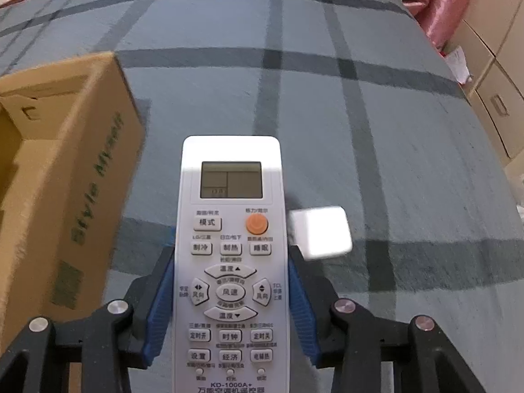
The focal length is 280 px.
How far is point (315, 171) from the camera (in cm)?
27.7
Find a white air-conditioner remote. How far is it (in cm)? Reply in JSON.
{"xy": [230, 184], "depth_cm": 12.4}
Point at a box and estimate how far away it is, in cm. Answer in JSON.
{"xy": [10, 207], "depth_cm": 26.7}
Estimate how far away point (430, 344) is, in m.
0.053
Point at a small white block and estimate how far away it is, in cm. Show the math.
Position in the image: (321, 232)
Opposite edges: (316, 207), (324, 259)
Apparent size = sqrt((324 - 316)^2 + (259 - 207)^2) = 53 px
Physical size ≈ 4.5 cm
Distance from the camera = focal length * physical size / apparent size = 280 * 4.5 / 53 = 23.8 cm
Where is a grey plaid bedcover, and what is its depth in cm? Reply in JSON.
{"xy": [327, 93], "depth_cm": 34.1}
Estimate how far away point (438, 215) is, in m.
0.237
